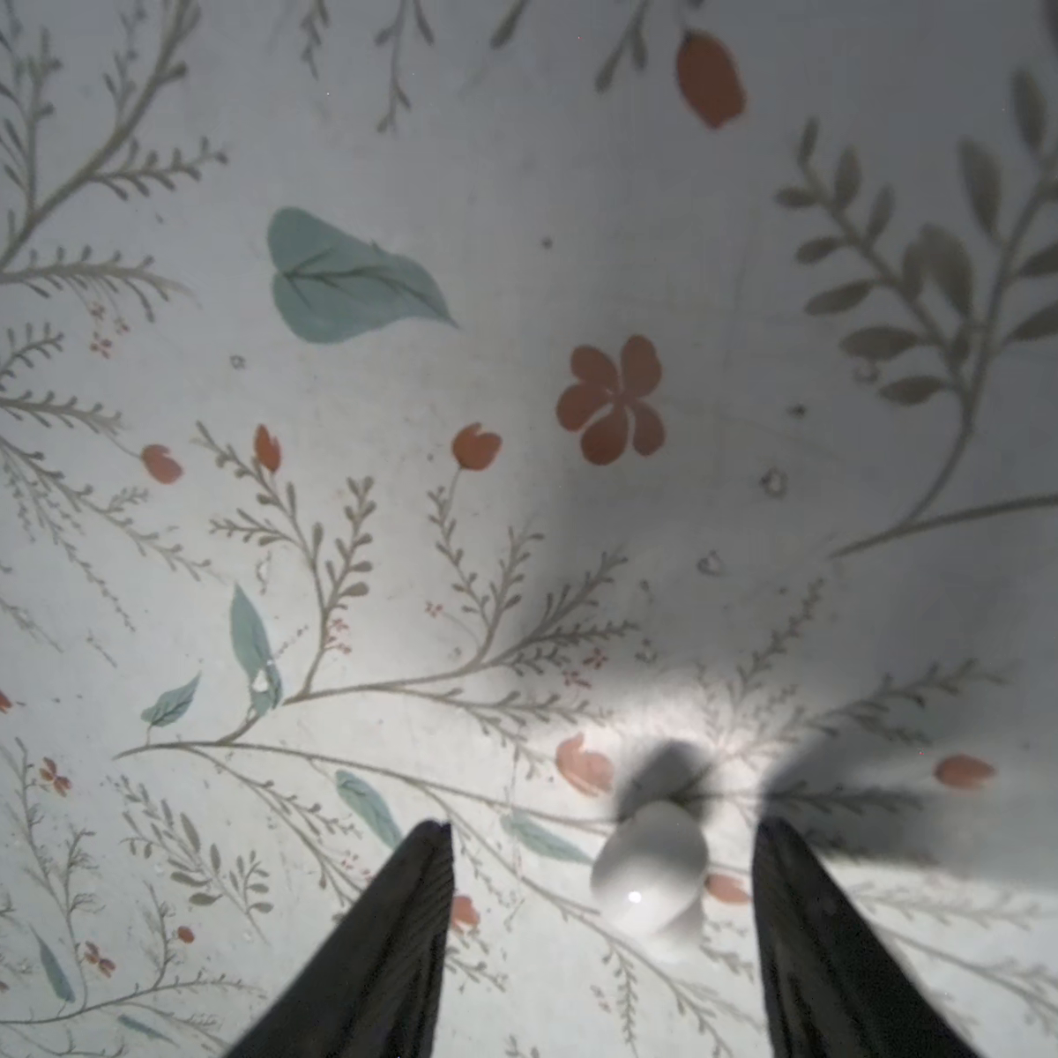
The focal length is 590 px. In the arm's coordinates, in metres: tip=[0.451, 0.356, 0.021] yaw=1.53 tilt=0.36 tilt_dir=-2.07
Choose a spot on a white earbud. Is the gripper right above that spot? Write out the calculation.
White earbud: pixel (650, 866)
Where the gripper would land: (612, 858)
Offset right in the image: about 0.007 m
Offset up in the image: about 0.002 m
Image right, in the arm's axes = (cos(yaw), sin(yaw)) = (cos(1.53), sin(1.53)) = (0.041, 0.999)
Image up, in the arm's axes = (-sin(yaw), cos(yaw)) = (-0.999, 0.041)
Move = offset right * image right + offset up * image up = 0.007 * (0.041, 0.999) + 0.002 * (-0.999, 0.041) = (-0.002, 0.007) m
Goal = tip + move = (0.451, 0.356) + (-0.002, 0.007) = (0.449, 0.363) m
Distance to move = sqrt((-0.002)^2 + 0.007^2) = 0.007 m
Lined up (within 0.02 m)? 0.007 < 0.02, so yes
